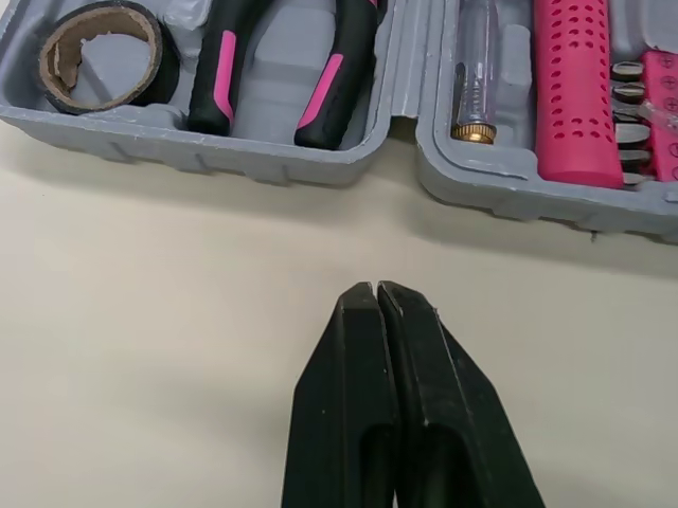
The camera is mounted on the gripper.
Does the surface at (85, 35) sit beyond the 8 cm mark from the camera?
yes

How far into the scene is the surface at (331, 165), counting from the camera? Tell me briefly.
The depth is 11.5 cm.

Tell me how far into the scene the surface at (545, 127) sits, measured from the camera. Tell me briefly.
Somewhere near 12.4 cm.

Which has more distance from the camera: the surface at (390, 297) or the surface at (417, 385)? Tell me briefly.
My answer is the surface at (390, 297).

Find the depth of the surface at (534, 238). Tell me briefly.
12.8 cm, roughly.

How far is the surface at (327, 356) from me, looking through this camera? Tell me briefly.
7.2 cm from the camera.

